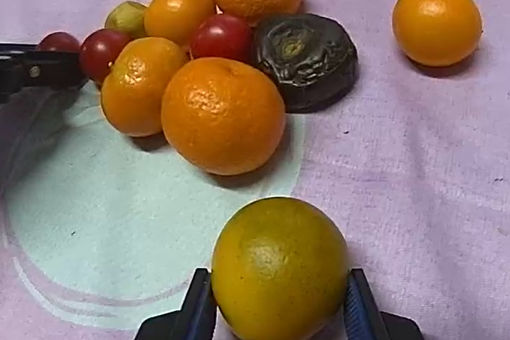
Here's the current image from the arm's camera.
Input: How wide should I open the fingers to get around the orange seen at x=225, y=114 in centimeters? Roughly is fine. Number only.
Output: 4
Input: Range to the dark wrinkled fruit seen at x=304, y=52 in centimeters? Roughly is fine. Number only.
Output: 17
Input: how far away is the orange seen at x=225, y=114 from the camera in this shot
Report lengths in centimeters. Roughly is fine. Number only.
Output: 14
